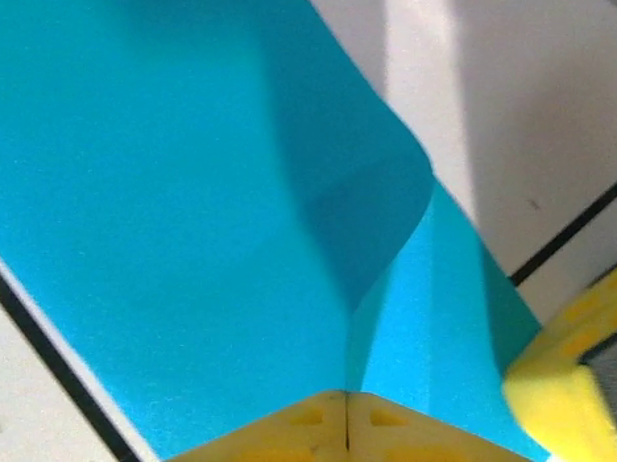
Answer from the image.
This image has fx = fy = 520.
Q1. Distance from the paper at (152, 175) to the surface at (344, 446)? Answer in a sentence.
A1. Measured in 3D, the distance from the surface at (344, 446) to the paper at (152, 175) is 3.2 in.

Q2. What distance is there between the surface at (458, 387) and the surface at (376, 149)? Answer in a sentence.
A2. The actual distance between the surface at (458, 387) and the surface at (376, 149) is close to 2.6 in.

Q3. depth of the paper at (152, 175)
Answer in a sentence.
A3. The image puts the paper at (152, 175) at a depth of 5.0 in.

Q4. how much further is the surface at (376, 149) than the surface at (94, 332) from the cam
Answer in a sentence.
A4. In this image, the surface at (376, 149) is behind the surface at (94, 332) by roughly 0.8 in.

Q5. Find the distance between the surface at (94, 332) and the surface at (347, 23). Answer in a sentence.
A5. A straight line from the surface at (94, 332) to the surface at (347, 23) would be 4.0 in long.

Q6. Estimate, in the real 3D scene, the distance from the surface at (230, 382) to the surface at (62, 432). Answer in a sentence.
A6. The straight-line distance between the surface at (230, 382) and the surface at (62, 432) is 1.4 in.

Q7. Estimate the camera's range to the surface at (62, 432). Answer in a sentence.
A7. In camera coordinates, the surface at (62, 432) has a depth of 4.5 in.

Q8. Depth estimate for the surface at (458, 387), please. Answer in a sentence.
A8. Measured from the camera, the surface at (458, 387) is 5.4 in away.

